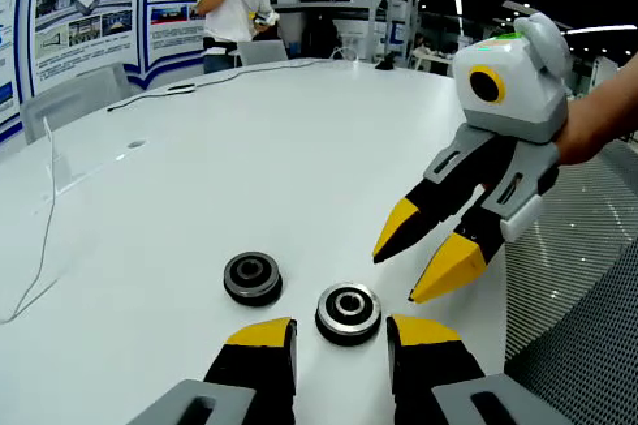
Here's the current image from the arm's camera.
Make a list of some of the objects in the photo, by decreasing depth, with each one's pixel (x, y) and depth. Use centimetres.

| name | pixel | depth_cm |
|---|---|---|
| white storage bin | [399, 9] | 295.2 |
| white chair | [250, 54] | 140.2 |
| black metal bearing | [250, 278] | 18.1 |
| black metal bearing | [348, 313] | 16.3 |

